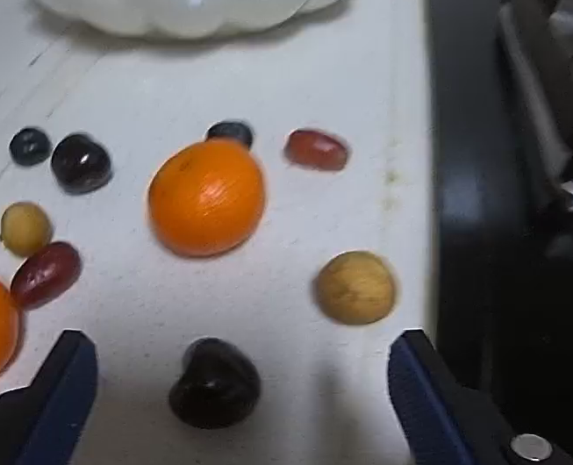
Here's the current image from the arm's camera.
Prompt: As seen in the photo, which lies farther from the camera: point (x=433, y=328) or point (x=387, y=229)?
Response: point (x=387, y=229)

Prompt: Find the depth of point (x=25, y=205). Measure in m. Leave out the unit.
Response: 0.206

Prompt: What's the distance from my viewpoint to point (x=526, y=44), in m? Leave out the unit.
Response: 0.278

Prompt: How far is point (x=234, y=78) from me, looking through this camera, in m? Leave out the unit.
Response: 0.303

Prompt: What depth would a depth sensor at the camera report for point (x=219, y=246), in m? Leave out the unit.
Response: 0.198

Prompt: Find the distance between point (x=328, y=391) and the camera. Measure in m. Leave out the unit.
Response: 0.176

